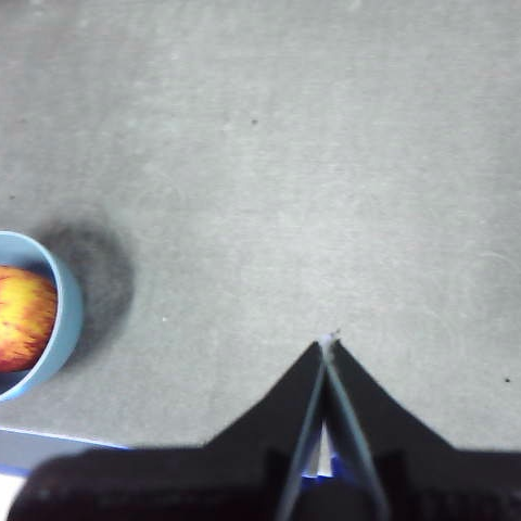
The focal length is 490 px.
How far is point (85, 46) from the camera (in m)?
0.442
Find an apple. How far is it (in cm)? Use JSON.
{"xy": [13, 299], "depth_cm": 32.5}
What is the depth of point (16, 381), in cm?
35.3
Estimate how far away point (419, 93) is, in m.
0.373
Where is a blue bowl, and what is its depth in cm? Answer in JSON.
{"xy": [7, 249], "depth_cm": 36.2}
